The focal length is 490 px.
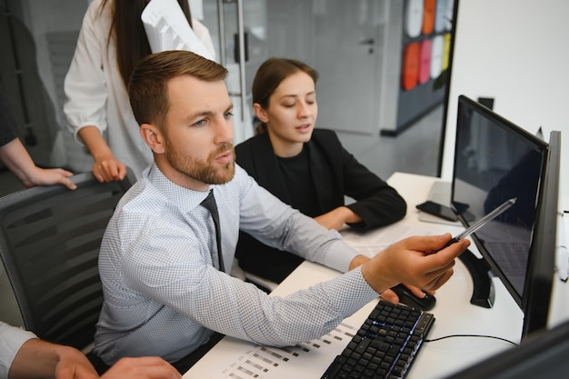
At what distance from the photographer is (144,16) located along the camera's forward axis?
1509 mm

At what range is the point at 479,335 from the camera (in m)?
1.02

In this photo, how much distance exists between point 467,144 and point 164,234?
90cm

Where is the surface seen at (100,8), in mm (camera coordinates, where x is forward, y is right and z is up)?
(1660, -621, 611)

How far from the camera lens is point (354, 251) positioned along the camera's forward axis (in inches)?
51.6

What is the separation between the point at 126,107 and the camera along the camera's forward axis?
5.79 feet

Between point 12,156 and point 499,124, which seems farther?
point 12,156

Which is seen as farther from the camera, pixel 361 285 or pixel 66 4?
pixel 66 4

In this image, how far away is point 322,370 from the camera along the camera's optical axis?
91 centimetres

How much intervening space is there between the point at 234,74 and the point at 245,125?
33 cm

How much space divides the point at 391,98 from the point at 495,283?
264 centimetres

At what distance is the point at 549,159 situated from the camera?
88cm

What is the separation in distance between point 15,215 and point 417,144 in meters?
3.04

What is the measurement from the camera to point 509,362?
0.93ft

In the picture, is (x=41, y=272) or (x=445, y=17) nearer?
(x=41, y=272)

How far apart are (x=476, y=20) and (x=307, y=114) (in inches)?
44.9

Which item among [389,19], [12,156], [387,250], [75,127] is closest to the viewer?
[387,250]

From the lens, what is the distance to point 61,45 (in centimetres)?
231

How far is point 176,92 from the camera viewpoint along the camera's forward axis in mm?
1041

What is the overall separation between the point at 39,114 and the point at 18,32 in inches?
14.4

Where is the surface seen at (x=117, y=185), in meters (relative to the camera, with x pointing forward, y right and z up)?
(1.36, -0.46, 0.01)

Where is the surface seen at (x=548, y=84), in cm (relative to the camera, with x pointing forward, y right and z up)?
(226, 121, 48)

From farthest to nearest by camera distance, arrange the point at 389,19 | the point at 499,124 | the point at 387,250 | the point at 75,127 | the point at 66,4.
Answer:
the point at 389,19 → the point at 66,4 → the point at 75,127 → the point at 499,124 → the point at 387,250
